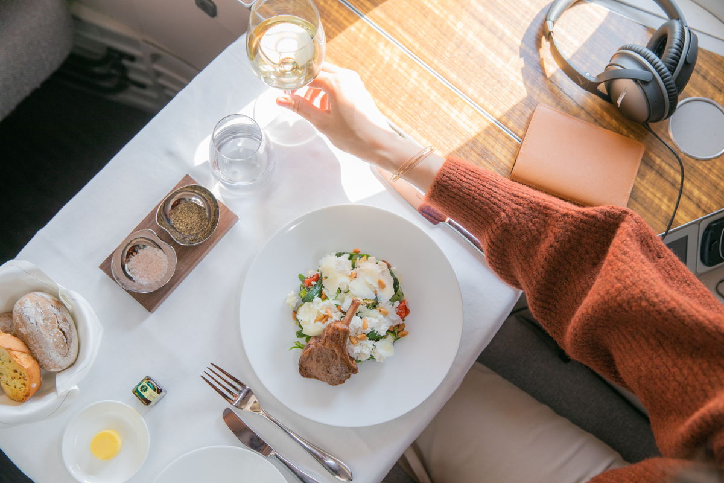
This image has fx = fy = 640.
What's the camera's distance to the leather notebook, in centimetres? Answer in JSON.
=> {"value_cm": 78.1}
I'm curious how wide the wooden condiment tray is. [centimetres] Answer in JSON.
=> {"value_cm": 8.1}
How far does the wooden condiment tray lie from the point of view of this shot, in centimetres? Answer in JSON.
=> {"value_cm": 74.9}
Roughly how long would you say the wooden condiment tray is, in centimetres? Answer in JSON.
=> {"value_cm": 15.0}
How wide is the leather notebook, so I know how far to open the claw, in centimetres? Answer in JSON.
=> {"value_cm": 9.5}
